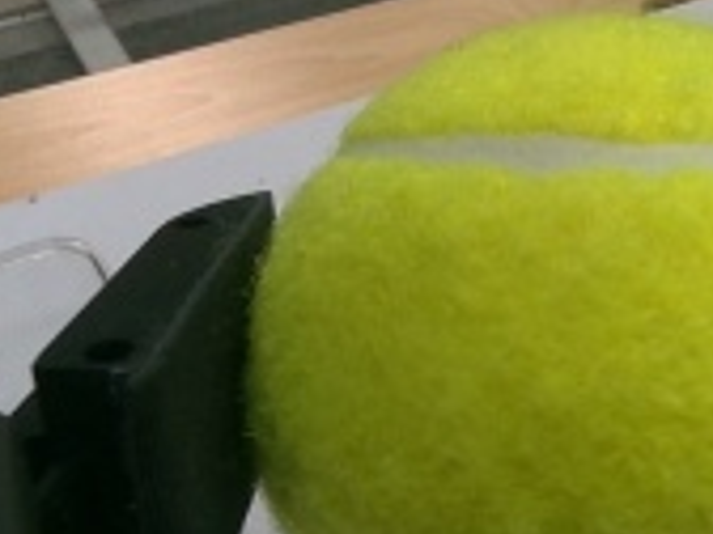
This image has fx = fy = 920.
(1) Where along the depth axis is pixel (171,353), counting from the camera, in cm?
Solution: Looks like 8.3 cm.
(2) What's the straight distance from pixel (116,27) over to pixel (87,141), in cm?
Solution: I'd say 143.2 cm.
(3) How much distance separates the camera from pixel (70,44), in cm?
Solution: I'd say 172.5 cm.
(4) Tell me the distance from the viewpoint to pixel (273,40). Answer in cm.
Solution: It's 49.2 cm away.
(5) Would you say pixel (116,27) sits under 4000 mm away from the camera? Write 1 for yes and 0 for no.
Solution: 1
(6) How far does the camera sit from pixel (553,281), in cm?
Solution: Roughly 7.2 cm from the viewpoint.
